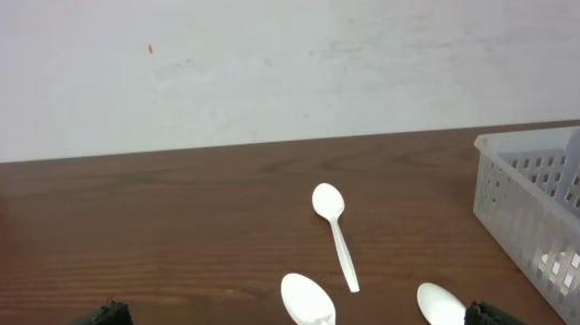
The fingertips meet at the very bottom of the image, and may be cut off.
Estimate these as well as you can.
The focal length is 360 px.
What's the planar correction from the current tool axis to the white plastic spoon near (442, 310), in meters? right: 0.122 / down: 0.137
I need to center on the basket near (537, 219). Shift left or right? right
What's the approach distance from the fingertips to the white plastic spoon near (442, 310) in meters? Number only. 0.147
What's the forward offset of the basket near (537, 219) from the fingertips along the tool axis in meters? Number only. 0.179
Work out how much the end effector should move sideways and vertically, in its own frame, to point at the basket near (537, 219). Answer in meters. right: 0.199 / down: 0.071
